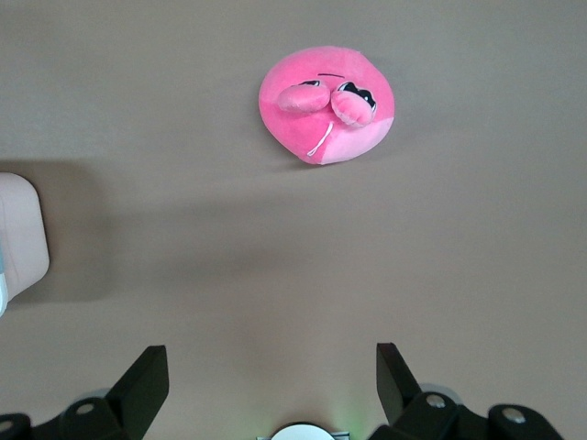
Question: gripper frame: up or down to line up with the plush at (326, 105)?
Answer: Up.

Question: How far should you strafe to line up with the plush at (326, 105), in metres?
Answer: Right: 0.051 metres.

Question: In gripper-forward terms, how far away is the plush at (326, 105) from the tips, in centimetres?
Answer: 27.8 centimetres.

